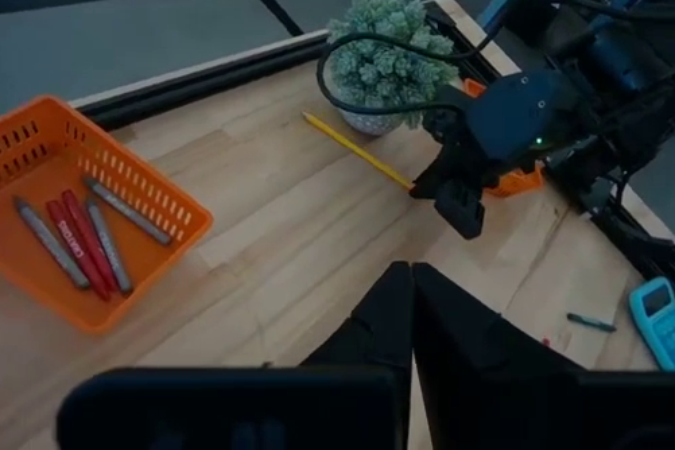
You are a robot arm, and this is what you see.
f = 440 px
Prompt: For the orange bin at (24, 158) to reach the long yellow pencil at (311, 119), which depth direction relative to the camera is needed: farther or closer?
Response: farther

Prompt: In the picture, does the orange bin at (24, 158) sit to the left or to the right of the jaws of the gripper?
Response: left

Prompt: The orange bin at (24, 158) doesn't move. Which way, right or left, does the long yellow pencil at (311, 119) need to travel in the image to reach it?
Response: left

